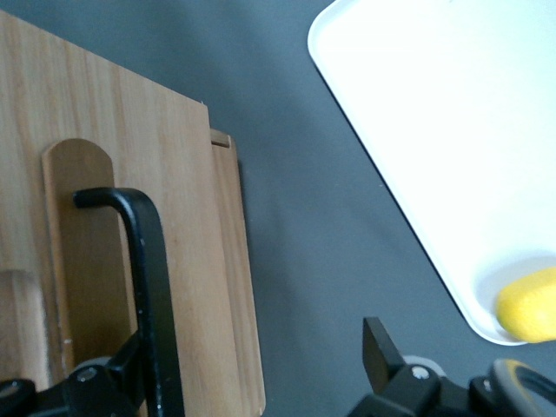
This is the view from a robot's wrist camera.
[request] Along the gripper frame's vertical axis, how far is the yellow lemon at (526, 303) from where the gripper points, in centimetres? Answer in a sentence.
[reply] The TCP, moving up or down in the gripper's frame to center on the yellow lemon at (526, 303), needs to go 4.1 centimetres down.
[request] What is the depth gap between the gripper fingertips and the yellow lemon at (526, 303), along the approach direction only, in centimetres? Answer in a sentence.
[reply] Counting only the direction the gripper points, the yellow lemon at (526, 303) is ahead of the jaw tips by 11.9 centimetres.
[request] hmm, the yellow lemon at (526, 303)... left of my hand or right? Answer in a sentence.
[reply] The lateral correction needed for the yellow lemon at (526, 303) is to the right.
